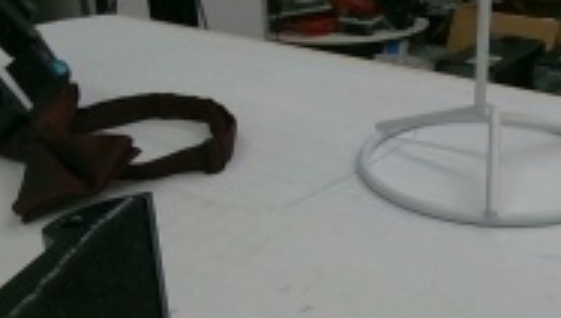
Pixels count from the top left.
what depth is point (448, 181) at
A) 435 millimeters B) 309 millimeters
B)
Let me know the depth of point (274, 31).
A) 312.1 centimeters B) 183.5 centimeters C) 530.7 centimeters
A)
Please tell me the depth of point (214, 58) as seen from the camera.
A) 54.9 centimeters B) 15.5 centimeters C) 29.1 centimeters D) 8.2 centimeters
A)
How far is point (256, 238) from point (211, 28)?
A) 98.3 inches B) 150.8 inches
A)
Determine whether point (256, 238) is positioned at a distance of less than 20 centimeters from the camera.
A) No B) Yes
A)
